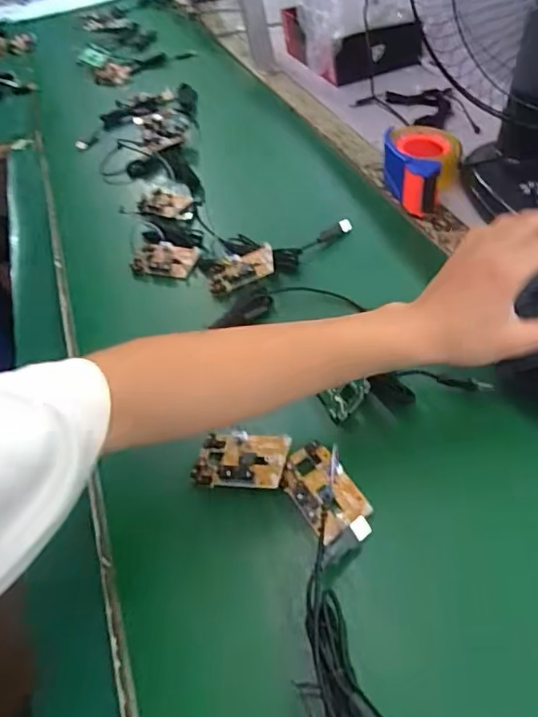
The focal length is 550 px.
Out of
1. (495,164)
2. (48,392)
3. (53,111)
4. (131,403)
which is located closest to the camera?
(48,392)

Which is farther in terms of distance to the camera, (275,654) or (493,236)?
(275,654)

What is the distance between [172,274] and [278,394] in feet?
1.028

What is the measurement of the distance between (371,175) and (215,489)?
476mm

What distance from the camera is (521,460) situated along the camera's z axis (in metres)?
0.455

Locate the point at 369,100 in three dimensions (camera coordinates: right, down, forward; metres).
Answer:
(0.176, -0.454, 0.884)

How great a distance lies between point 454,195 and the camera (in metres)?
0.672

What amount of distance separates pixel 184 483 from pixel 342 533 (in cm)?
15.1

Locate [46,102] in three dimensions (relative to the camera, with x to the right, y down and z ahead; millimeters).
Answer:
(-456, -542, 1156)

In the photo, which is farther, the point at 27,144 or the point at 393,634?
the point at 27,144

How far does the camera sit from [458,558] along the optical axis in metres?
0.473

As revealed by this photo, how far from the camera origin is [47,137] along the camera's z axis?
1.058 meters

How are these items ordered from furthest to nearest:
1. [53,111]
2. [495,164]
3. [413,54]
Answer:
[53,111], [413,54], [495,164]

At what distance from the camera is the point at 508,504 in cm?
46.0

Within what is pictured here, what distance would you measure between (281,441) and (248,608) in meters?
0.126

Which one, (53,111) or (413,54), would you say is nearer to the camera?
(413,54)

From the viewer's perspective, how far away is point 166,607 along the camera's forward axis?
19.33 inches

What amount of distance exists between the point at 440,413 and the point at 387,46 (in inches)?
31.05

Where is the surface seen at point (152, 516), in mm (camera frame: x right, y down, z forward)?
(-89, 124, 510)

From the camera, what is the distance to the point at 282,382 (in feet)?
1.371

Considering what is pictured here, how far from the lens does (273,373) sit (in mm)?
414

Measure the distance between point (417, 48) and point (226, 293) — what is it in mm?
675

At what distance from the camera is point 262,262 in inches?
24.98
